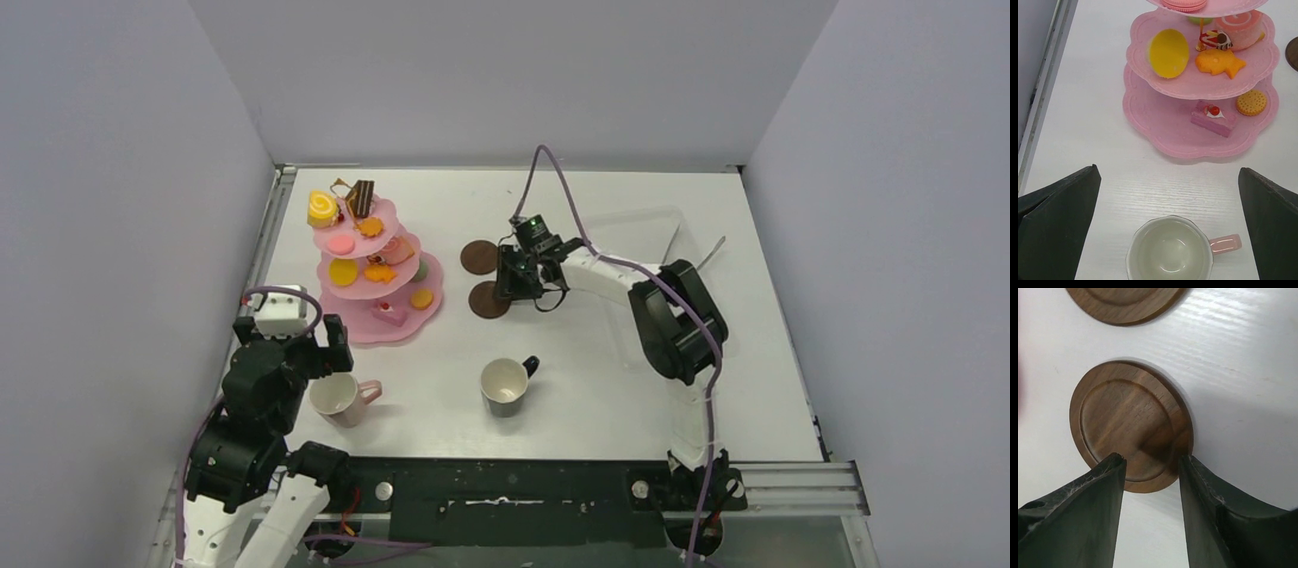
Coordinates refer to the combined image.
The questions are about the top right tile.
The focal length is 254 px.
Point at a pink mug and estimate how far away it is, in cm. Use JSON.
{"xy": [1169, 257], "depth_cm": 31.5}
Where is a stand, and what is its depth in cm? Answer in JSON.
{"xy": [1160, 137], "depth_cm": 40.2}
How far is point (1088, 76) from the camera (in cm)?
45.8
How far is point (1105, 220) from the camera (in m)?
0.36
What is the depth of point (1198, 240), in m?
0.27
